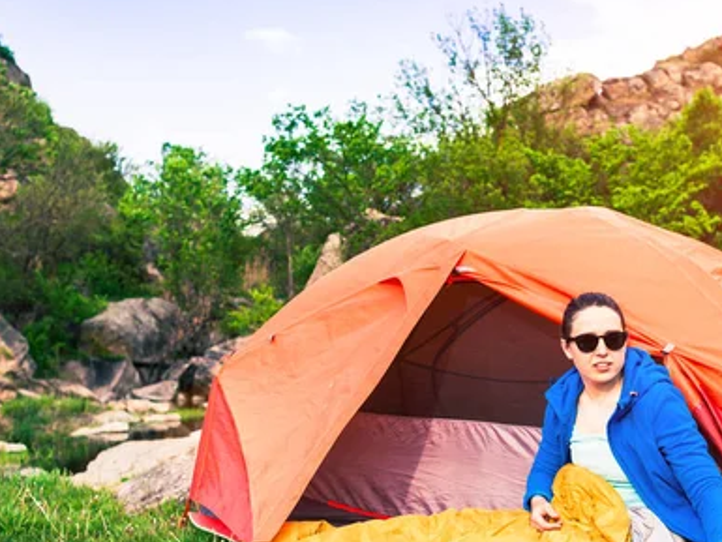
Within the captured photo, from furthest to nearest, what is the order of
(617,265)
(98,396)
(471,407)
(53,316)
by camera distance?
(53,316), (98,396), (471,407), (617,265)

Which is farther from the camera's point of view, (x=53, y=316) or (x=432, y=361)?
(x=53, y=316)

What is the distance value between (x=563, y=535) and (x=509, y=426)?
83.9 inches

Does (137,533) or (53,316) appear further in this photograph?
(53,316)

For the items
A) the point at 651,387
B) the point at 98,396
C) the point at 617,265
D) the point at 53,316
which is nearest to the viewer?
the point at 651,387

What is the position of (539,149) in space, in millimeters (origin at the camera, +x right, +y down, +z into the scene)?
(5196, -3553, 22450)

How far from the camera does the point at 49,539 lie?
402 cm

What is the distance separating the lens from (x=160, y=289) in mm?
27057

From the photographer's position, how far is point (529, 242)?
4.12 meters

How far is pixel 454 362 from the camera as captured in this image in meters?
5.50

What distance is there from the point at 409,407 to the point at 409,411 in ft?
0.09

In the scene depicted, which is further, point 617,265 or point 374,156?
point 374,156

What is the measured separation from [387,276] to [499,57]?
20112 millimetres

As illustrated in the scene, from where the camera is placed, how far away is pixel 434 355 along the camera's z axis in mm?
5532

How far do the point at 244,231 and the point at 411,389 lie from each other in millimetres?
23320

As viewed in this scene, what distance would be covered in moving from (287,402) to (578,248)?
173cm

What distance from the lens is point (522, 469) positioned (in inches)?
193

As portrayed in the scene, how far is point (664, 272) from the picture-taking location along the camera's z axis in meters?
3.93

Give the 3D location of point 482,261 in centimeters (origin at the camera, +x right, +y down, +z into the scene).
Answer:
(64, -5, 403)

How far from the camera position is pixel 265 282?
25.2 metres

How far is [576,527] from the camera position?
10.2ft

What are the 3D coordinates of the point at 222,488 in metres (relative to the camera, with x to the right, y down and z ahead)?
(-0.70, 1.10, 4.02)

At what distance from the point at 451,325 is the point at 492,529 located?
87.4 inches
